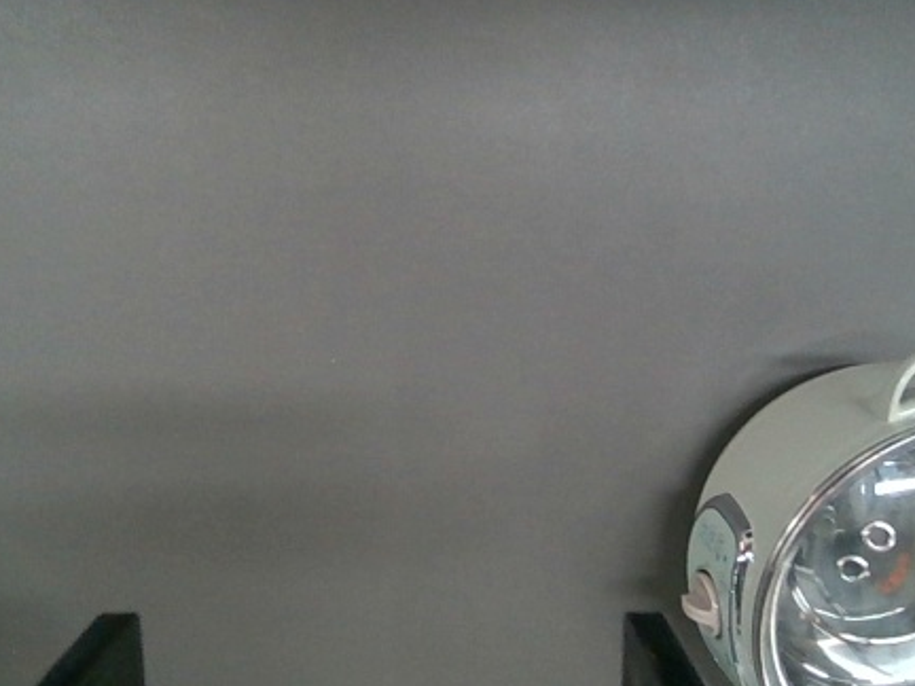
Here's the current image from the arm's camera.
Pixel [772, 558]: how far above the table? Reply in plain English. Relative to the table, the height of pixel [772, 558] is 134 mm.
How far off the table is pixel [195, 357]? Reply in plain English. Pixel [195, 357] is 0 mm above the table.
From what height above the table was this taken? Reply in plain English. The lens's height over the table is 552 mm.
